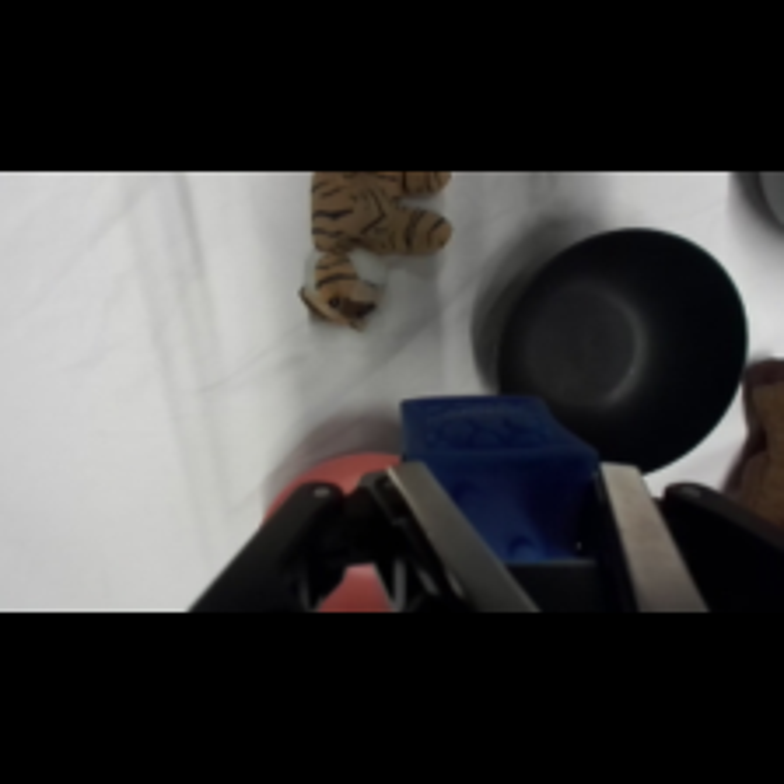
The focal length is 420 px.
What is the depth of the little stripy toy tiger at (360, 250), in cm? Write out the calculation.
Actual size ≈ 8.6 cm
Edges: (316, 250), (439, 250)
Size in the image = 439 - 316 = 123 px
Distance from the camera = focal length * actual size / size in the image = 420 * 8.6 / 123 = 29.4 cm
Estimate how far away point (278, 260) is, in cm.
32.6
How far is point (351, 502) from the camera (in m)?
0.111
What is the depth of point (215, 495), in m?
0.365
